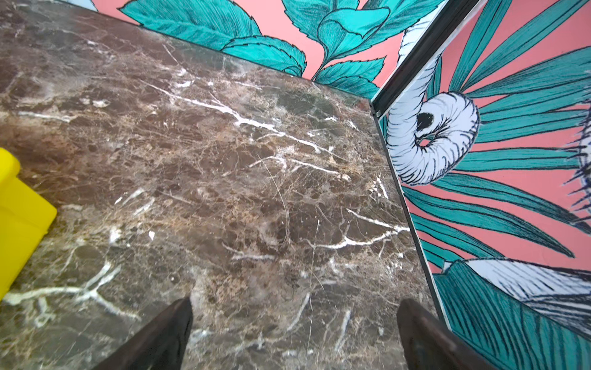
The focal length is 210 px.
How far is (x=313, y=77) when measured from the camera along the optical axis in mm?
465

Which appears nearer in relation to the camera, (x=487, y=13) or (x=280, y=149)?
(x=280, y=149)

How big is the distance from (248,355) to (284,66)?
458 millimetres

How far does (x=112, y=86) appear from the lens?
0.895 ft

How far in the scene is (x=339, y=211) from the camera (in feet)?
0.994

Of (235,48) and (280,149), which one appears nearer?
(280,149)

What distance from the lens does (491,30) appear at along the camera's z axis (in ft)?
1.088

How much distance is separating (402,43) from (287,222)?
415 mm

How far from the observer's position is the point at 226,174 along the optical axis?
26.9 centimetres

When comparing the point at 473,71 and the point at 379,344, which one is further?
the point at 473,71

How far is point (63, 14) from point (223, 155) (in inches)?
12.24

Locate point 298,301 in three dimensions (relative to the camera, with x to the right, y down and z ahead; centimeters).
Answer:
(0.5, 11.5, 22.8)

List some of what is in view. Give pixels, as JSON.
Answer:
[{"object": "bin", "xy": [19, 218]}]

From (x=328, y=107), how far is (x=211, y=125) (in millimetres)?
228

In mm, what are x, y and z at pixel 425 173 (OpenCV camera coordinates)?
(259, -28, 406)

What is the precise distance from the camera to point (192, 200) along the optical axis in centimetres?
23.9

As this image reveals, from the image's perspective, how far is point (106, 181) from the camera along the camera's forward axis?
0.218 meters

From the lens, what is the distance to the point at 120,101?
26.7 centimetres
